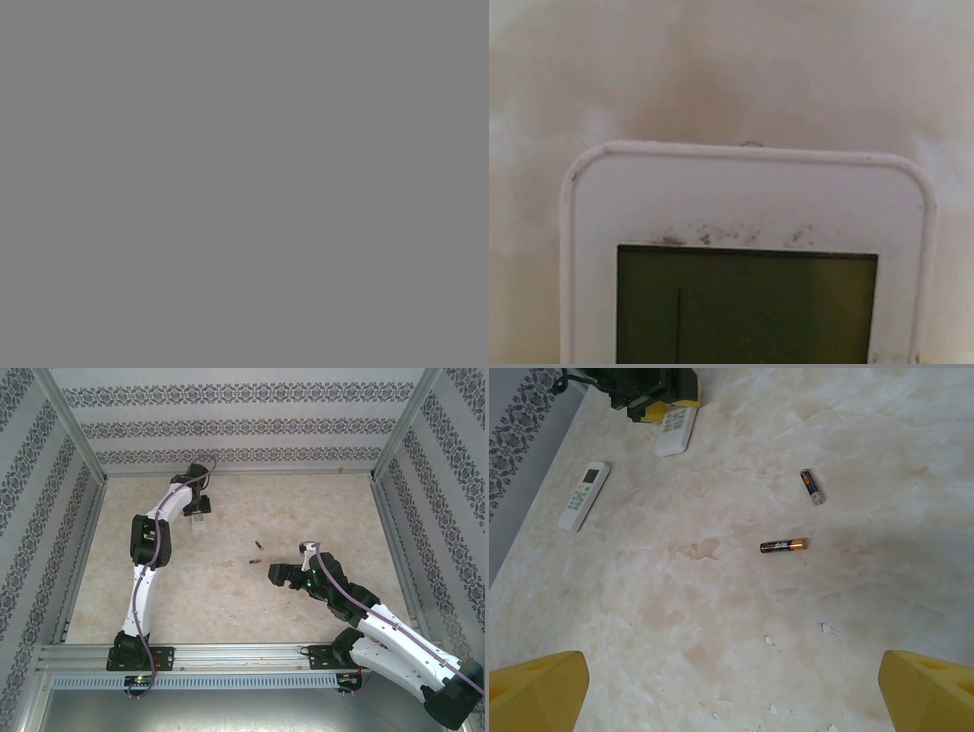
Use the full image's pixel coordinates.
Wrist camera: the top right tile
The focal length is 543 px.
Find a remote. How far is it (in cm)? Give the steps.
Position in the image: (747, 208)
Opposite edges: (561, 333), (922, 333)
Size in the image = 922 - 561 = 361 px
True size ≈ 5.1 cm
Distance = focal length * true size / size in the image = 543 * 5.1 / 361 = 7.7 cm
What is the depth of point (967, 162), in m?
0.092
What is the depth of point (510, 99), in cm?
8.9
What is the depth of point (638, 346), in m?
0.076
